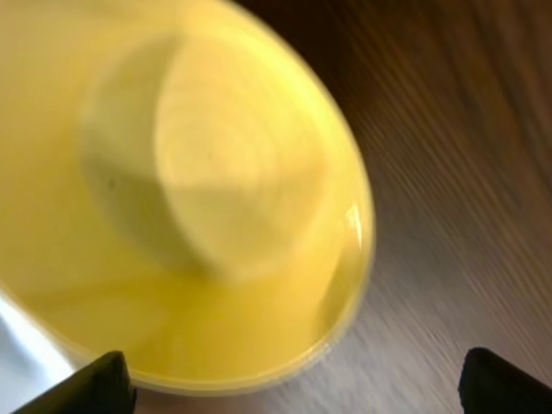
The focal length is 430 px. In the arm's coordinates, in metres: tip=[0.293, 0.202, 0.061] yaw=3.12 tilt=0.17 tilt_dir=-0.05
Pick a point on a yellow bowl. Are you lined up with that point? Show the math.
Yellow bowl: at (151, 175)
Where the gripper would land: (329, 241)
Offset right in the image ≈ -0.067 m
Offset up in the image ≈ 0.019 m
Image right, in the arm's axes = (cos(yaw), sin(yaw)) = (cos(3.12), sin(3.12)) = (-1.000, 0.022)
Image up, in the arm's axes = (-sin(yaw), cos(yaw)) = (-0.022, -1.000)
Move = offset right × image right + offset up × image up = -0.067 × (-1.000, 0.022) + 0.019 × (-0.022, -1.000) = (0.067, -0.020) m
New position = tip + move = (0.293, 0.202) + (0.067, -0.020) = (0.360, 0.182) m
Distance to move = √(0.067² + (-0.020)²) = 0.070 m
Lined up (within 0.02 m)? 0.070 ≥ 0.02, so no
